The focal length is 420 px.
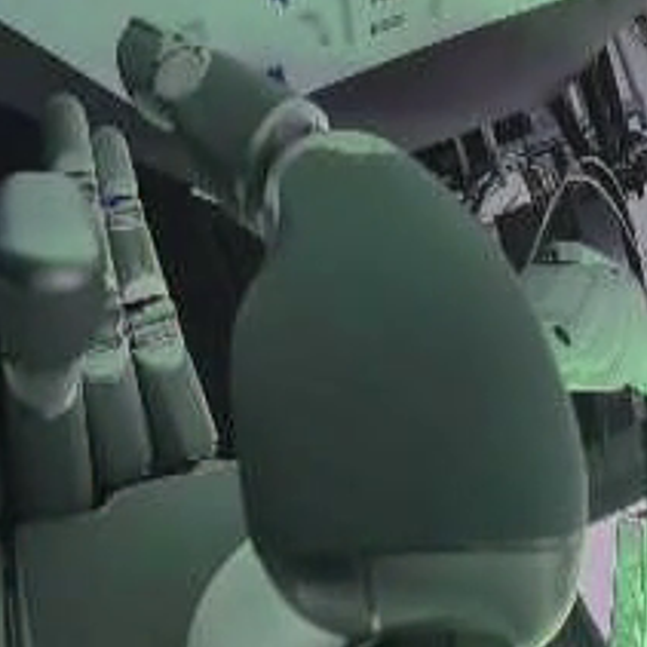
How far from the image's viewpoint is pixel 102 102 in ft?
0.81

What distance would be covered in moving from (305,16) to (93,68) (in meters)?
0.14

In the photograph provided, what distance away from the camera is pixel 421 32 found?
28.8 centimetres

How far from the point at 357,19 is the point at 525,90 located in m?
0.41

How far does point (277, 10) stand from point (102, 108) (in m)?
0.14

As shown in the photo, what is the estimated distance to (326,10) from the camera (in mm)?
231

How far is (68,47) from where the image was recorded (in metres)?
0.17

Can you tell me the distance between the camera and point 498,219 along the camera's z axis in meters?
1.52

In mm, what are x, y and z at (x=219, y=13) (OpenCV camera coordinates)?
(-54, -139, 197)

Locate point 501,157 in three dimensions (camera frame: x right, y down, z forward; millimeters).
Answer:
(597, -404, 1266)

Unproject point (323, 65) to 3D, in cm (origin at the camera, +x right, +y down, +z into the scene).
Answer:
(0.5, -16.0, 29.9)

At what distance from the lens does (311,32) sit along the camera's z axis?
24.9 cm

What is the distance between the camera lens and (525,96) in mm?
556

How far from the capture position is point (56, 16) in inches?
5.77

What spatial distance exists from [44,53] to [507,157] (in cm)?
136.7

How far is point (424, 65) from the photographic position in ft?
1.17
